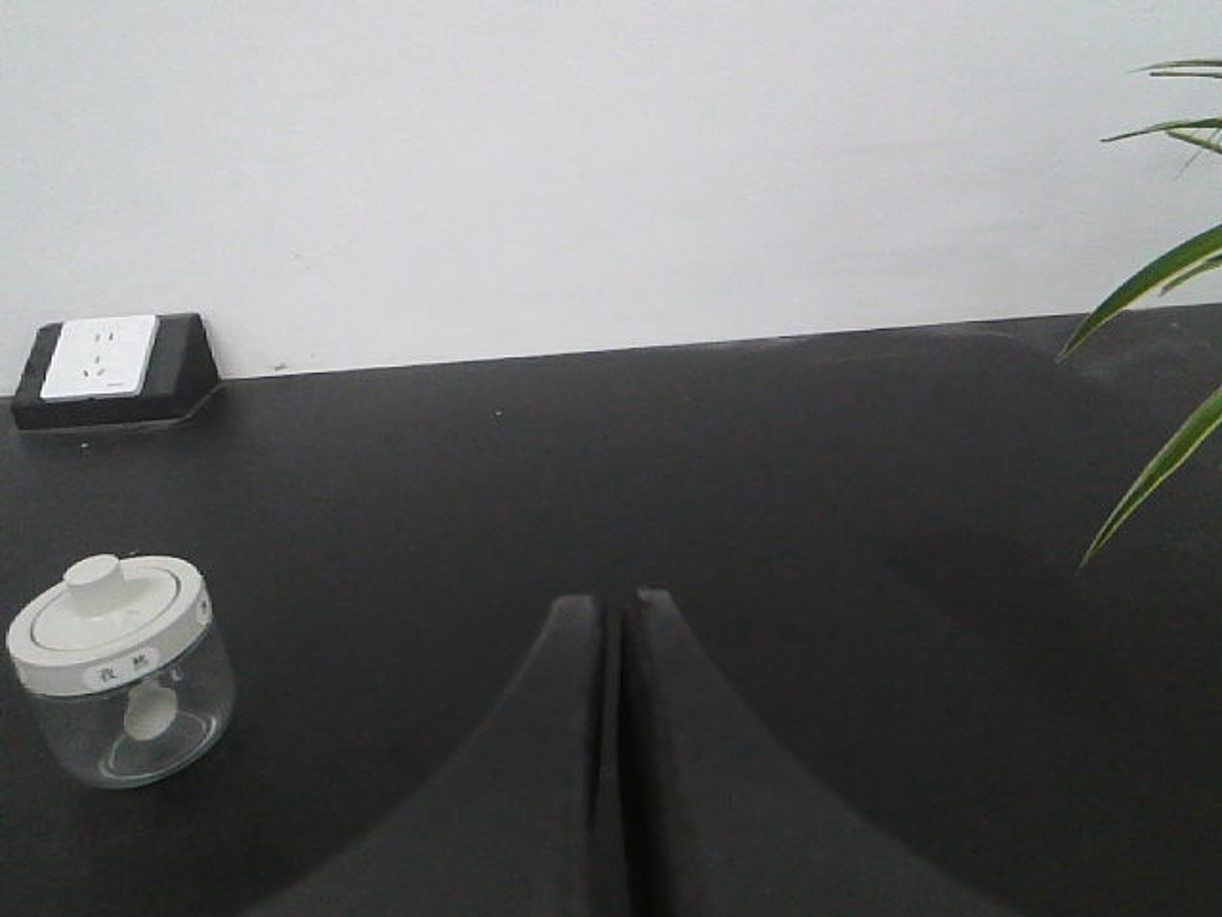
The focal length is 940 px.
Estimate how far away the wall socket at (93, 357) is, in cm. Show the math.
True size ≈ 8.9 cm
Edge pixels: (50, 361), (149, 354)
Size in pixels = sqrt((149 - 50)^2 + (361 - 354)^2) = 99 px
Depth = focal length * true size / size in pixels = 940 * 8.9 / 99 = 84.5 cm
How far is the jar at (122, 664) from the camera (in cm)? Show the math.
True size ≈ 10.3 cm
Edge pixels: (87, 558), (160, 777)
Size in pixels = sqrt((160 - 87)^2 + (777 - 558)^2) = 231 px
Depth = focal length * true size / size in pixels = 940 * 10.3 / 231 = 41.9 cm
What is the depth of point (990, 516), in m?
0.580
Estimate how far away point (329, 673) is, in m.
0.491
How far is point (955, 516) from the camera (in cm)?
58.3
